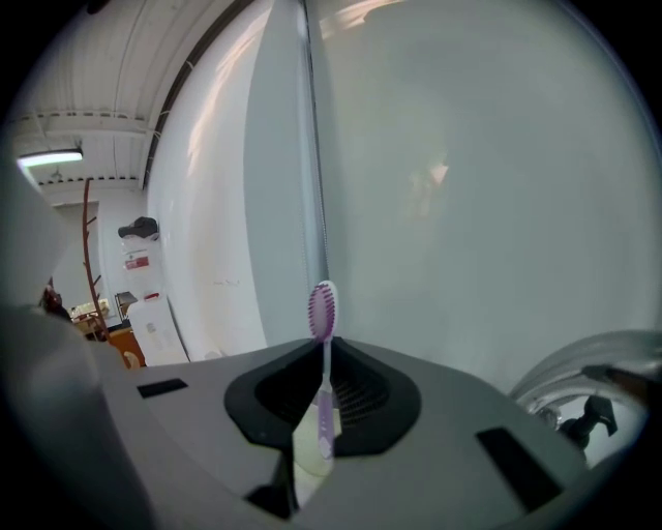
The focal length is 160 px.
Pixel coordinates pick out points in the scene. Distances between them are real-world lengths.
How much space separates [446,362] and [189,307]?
0.755 m

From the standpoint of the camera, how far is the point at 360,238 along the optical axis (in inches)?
11.19

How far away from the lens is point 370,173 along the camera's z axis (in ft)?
0.842

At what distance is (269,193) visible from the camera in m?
0.220

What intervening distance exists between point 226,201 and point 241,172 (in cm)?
5.6

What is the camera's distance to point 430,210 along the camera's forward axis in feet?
0.730

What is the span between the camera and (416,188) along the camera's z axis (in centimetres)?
22.7

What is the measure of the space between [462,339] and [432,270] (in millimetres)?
145

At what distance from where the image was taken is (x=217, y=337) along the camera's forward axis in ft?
1.065

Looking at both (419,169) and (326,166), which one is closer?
(419,169)

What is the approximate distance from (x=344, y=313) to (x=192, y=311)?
509 mm

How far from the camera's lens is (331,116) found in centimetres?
26.8

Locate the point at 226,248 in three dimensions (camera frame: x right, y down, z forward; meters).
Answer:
(-0.171, -0.021, 0.224)

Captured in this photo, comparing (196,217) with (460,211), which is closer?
(460,211)

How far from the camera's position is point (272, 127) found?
213mm

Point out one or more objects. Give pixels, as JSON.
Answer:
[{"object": "purple-and-white toothbrush", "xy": [326, 399]}]

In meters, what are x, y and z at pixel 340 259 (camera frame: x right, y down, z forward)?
(0.018, -0.005, 0.309)

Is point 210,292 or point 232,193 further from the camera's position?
point 210,292
